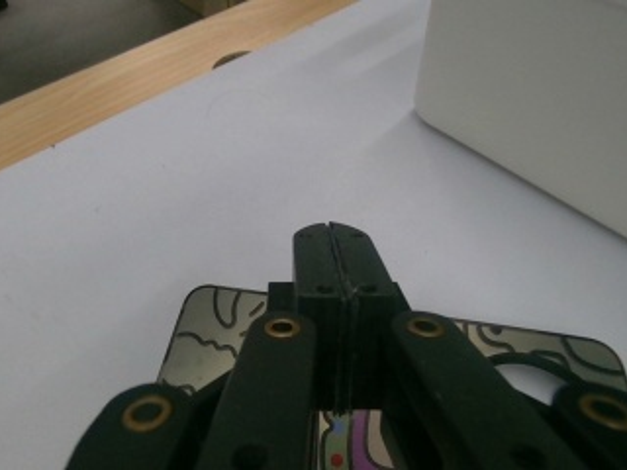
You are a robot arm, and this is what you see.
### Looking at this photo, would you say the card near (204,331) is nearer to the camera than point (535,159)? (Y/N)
Y.

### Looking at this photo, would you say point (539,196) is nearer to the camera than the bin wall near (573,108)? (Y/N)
N.

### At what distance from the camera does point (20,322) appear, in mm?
170 mm, roughly.

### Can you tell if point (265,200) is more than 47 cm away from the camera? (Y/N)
N.

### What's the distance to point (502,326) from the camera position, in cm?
I'd say 16.6 cm.

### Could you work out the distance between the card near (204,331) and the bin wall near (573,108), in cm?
Roughly 17.3 cm.

